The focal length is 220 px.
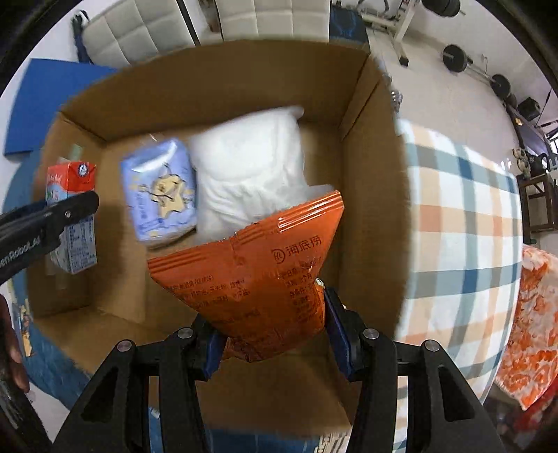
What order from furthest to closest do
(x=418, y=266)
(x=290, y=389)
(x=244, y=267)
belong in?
(x=418, y=266) > (x=290, y=389) > (x=244, y=267)

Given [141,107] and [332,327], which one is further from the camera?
[141,107]

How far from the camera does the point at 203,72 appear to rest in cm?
12.2

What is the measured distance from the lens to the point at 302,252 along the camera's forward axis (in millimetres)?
70

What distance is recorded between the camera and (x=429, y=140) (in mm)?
181

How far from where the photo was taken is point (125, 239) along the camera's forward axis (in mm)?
197

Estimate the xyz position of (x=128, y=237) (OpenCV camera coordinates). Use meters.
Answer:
(-0.166, 0.000, 0.197)

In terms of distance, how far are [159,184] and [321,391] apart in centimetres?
22.1

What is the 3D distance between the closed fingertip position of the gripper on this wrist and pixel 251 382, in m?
0.092

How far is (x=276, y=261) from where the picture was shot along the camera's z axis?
2.73 inches

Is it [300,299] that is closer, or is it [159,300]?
[300,299]

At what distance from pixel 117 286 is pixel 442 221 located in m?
0.369

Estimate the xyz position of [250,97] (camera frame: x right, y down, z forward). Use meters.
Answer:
(-0.023, -0.121, 0.157)

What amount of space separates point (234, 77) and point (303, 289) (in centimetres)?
16.0

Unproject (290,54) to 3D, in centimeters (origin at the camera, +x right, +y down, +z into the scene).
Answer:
(0.9, -12.4, 10.6)

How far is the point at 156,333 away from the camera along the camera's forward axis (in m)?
0.196

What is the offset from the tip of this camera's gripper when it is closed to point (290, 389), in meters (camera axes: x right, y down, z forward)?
(0.009, 0.089, 0.016)

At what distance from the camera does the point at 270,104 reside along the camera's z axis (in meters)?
0.165

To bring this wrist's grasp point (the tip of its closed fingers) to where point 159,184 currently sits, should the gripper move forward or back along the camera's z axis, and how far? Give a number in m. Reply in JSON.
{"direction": "forward", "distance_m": 0.030}

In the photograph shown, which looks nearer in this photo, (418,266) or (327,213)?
(327,213)

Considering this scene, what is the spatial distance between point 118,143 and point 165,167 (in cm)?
12.7

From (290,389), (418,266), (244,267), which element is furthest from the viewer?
(418,266)

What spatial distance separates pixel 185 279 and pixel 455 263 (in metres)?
0.248

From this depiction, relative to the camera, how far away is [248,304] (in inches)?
2.84

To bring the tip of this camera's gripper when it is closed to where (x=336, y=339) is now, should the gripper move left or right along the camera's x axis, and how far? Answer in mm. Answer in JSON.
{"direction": "right", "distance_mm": 23}

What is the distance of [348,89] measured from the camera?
0.444ft
